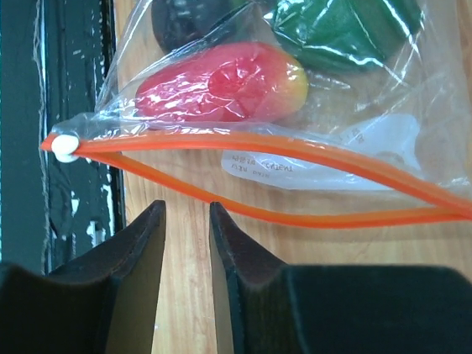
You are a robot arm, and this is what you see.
1. If the white slider drifted to the right in the image, would it gain clearance from the zip strip?
No.
2. Consider two statements: the zip strip is to the right of the white slider, and the zip strip is to the left of the white slider. Which statement fails, the first claim or the second claim?
The second claim.
3. Suppose the image is rotated 180 degrees. Which of the zip strip or the white slider would end up nearer the top edge?
The zip strip.
